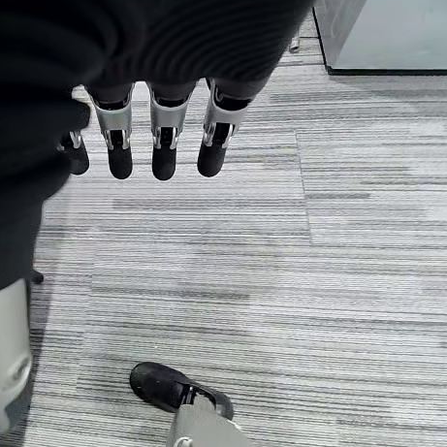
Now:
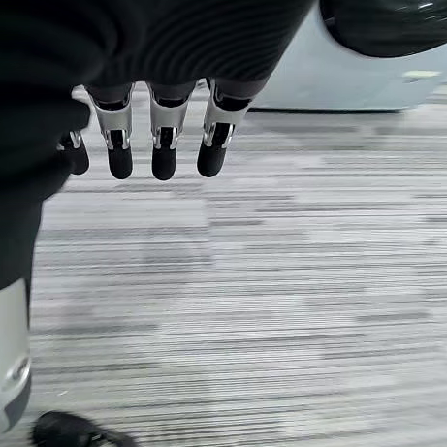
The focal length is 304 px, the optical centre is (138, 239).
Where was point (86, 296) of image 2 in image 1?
[175, 262]
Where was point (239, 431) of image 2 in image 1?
[337, 410]
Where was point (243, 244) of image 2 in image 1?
[347, 219]
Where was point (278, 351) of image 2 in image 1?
[387, 333]
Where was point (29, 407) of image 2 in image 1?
[123, 359]
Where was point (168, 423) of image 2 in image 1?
[259, 390]
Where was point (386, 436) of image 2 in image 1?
out of view
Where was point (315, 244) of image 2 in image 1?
[435, 221]
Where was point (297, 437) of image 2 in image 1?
[405, 425]
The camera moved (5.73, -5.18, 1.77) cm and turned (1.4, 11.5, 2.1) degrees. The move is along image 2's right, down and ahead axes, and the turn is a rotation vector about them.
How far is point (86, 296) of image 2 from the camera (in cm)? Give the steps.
Same point in image 1: (175, 262)
Lens distortion: small
Without the rotation = (175, 262) rotated by (-1.4, -11.5, -2.1) degrees = (115, 269)
Shift in x = 115 - 86 = 29 px
Pixels from centre = 115 - 138 = -23 px
Depth = (focal length · move right - pixels from centre · move ahead) / shift = (304 · 5.73 - (-23) · 1.77) / 29 = (1741.92 - (-40.71)) / 29 = 1782.63 / 29 = 61.5 cm
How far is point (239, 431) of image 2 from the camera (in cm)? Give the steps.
Same point in image 1: (337, 410)
Lens distortion: small
Without the rotation = (337, 410) rotated by (-1.4, -11.5, -2.1) degrees = (266, 396)
Shift in y = 396 - 431 = -35 px
Pixels from centre = 396 - 239 = 157 px
Depth = (focal length · move down - pixels from centre · move ahead) / shift = (304 · (-5.18) - 157 · 1.77) / (-35) = (-1574.72 - 277.89) / (-35) = -1852.61 / (-35) = 52.9 cm
